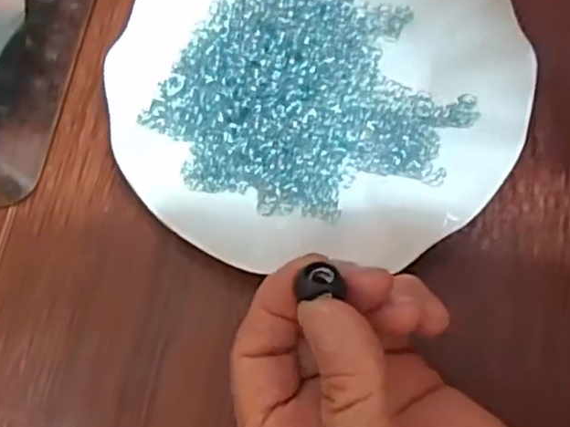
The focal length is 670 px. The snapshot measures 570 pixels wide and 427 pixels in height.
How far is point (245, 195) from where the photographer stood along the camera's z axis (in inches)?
11.45

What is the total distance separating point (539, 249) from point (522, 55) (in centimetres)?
8.4

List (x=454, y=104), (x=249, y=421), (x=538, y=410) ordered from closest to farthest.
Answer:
(x=249, y=421) → (x=538, y=410) → (x=454, y=104)

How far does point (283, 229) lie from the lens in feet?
0.93

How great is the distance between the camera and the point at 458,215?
27.1 cm

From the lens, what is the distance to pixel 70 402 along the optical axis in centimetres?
28.7

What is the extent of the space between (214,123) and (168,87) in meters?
0.03

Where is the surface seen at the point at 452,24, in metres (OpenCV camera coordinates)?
(0.078, -0.088, 0.305)

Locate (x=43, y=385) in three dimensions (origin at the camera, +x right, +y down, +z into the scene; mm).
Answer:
(-101, 71, 291)

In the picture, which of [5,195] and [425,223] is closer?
[425,223]

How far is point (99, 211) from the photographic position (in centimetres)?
31.1

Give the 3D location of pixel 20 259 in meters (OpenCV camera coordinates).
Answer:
(-0.119, 0.020, 0.308)

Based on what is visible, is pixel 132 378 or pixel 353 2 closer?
pixel 132 378

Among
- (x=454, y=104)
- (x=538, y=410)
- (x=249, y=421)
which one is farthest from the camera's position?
(x=454, y=104)

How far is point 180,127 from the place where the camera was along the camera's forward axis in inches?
11.72

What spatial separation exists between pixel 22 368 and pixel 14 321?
0.068ft

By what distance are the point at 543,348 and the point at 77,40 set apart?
0.26m

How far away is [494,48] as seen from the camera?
29.4cm

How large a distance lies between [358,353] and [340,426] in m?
0.02

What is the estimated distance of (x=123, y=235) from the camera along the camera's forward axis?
12.06 inches

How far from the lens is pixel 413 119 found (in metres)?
0.30

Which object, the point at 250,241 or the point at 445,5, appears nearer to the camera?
the point at 250,241

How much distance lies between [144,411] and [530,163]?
195 millimetres
